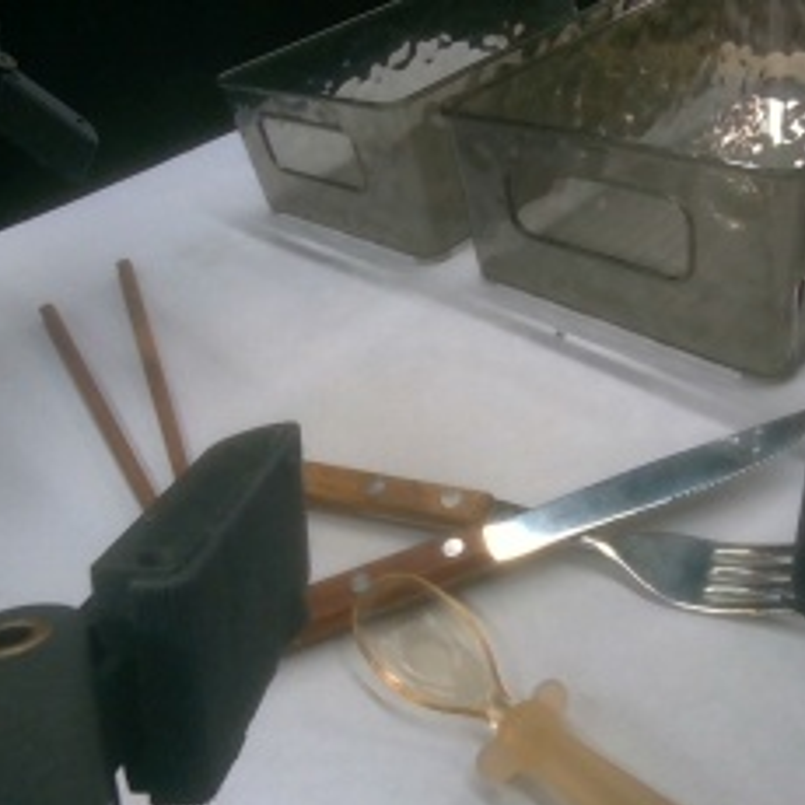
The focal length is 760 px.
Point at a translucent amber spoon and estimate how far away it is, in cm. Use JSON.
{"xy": [418, 635], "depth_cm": 20.8}
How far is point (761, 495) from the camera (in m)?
0.224
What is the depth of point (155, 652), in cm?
6.6
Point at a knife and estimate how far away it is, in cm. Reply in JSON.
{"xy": [481, 551], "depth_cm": 21.3}
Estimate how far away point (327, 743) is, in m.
0.190
